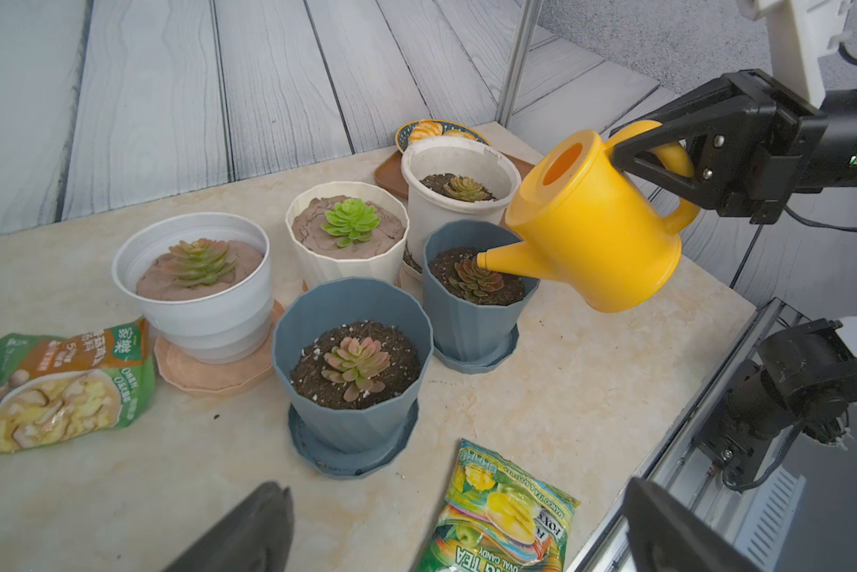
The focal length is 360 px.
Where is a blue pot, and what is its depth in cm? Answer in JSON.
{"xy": [344, 301], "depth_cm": 36.4}
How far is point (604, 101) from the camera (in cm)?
77.5
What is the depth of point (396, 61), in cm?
70.1
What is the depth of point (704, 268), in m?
0.741
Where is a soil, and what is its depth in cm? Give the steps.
Position in the image: (312, 385)
Endpoints: (295, 389), (411, 344)
Apparent size = sqrt((411 - 295)^2 + (389 - 344)^2) = 124 px
True size: about 11.5 cm
Distance = focal length * true size / apparent size = 360 * 11.5 / 124 = 33.4 cm
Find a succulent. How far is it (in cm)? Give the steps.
Position in the image: (358, 359)
Endpoints: (340, 345), (379, 391)
Apparent size = sqrt((379 - 340)^2 + (391 - 345)^2) = 60 px
True size: about 5.6 cm
Distance = focal length * true size / apparent size = 360 * 5.6 / 60 = 33.6 cm
